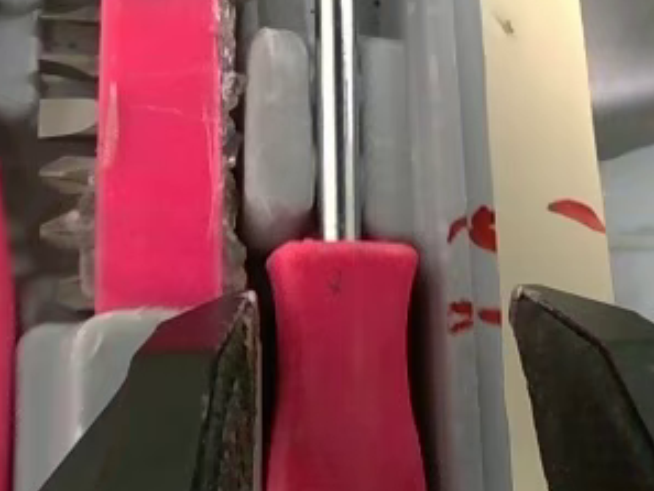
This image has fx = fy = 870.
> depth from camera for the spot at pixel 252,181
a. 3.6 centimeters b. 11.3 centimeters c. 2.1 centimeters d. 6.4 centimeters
b
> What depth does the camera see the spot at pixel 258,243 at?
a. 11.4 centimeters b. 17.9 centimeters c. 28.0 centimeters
a
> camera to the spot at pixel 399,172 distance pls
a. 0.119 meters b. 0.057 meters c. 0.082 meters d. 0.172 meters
a
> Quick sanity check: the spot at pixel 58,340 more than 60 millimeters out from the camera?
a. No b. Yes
b
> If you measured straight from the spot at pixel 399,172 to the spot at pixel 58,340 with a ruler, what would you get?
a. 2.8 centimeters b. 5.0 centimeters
b
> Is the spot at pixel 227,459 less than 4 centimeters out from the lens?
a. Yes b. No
b
